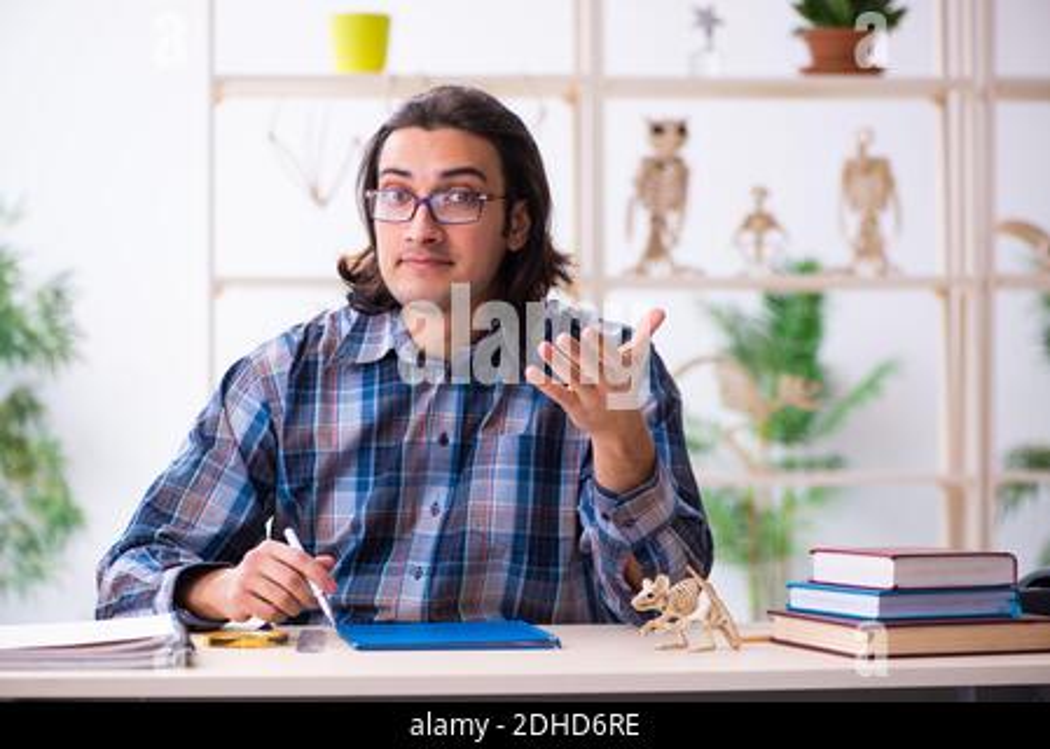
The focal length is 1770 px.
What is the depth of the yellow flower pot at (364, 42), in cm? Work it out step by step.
Edges: (330, 38), (390, 38)
True size ~ 13.8 cm
Size in pixels = 390 - 330 = 60 px
Depth = focal length * true size / size in pixels = 1770 * 13.8 / 60 = 407.1 cm
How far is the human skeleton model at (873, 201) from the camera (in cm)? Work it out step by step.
Edges: (871, 129), (870, 274)
True size ~ 35.5 cm
Size in pixels = sqrt((871 - 870)**2 + (274 - 129)**2) = 145 px
Depth = focal length * true size / size in pixels = 1770 * 35.5 / 145 = 433.3 cm
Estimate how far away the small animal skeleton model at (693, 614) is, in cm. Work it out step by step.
Edges: (633, 598), (740, 645)
True size ~ 13.4 cm
Size in pixels = sqrt((740 - 633)**2 + (645 - 598)**2) = 117 px
Depth = focal length * true size / size in pixels = 1770 * 13.4 / 117 = 202.7 cm
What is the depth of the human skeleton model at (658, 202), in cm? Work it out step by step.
Edges: (671, 119), (646, 274)
True size ~ 37.7 cm
Size in pixels = sqrt((671 - 646)**2 + (274 - 119)**2) = 157 px
Depth = focal length * true size / size in pixels = 1770 * 37.7 / 157 = 425.0 cm
